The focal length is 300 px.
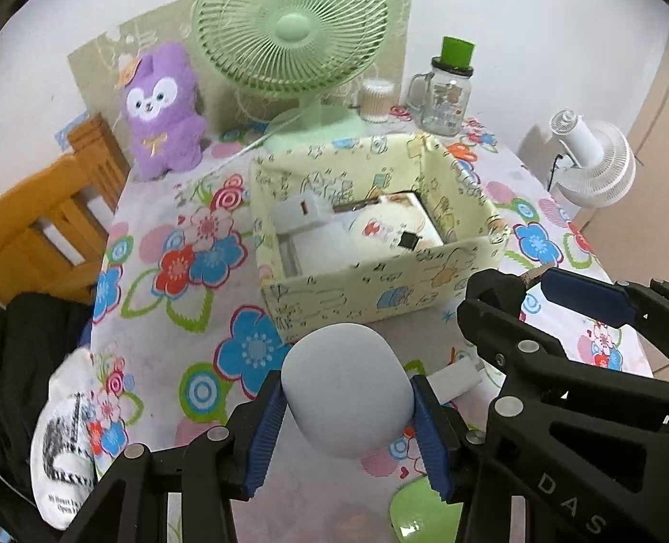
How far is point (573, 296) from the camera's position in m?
0.110

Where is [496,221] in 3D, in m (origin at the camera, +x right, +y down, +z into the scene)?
(0.135, -0.045, 0.217)

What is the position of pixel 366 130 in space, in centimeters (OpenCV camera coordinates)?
(5.4, -24.9, 47.0)

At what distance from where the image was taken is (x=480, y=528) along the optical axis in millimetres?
36

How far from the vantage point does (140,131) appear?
0.344 m

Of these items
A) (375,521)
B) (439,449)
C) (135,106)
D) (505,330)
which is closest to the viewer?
(439,449)

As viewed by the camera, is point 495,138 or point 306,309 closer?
point 306,309

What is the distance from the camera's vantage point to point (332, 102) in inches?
20.22

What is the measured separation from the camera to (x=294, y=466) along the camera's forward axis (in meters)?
0.201

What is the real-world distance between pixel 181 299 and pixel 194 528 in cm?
28.8

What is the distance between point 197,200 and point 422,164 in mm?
300

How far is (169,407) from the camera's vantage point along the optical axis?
0.225 m

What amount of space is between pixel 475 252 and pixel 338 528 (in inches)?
9.75

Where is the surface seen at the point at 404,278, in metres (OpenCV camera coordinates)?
(0.050, 0.005, 0.208)

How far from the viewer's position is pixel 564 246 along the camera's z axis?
33.1cm

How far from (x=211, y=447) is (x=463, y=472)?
6.8 cm

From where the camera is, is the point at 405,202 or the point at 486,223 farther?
the point at 405,202

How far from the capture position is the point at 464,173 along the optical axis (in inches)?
9.78

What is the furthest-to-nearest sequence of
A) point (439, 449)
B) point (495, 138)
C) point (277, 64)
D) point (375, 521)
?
point (495, 138) > point (277, 64) > point (375, 521) > point (439, 449)

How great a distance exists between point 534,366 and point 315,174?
0.872 feet

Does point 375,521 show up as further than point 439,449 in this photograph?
Yes

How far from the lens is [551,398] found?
0.191ft

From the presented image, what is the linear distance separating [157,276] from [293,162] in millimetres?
207
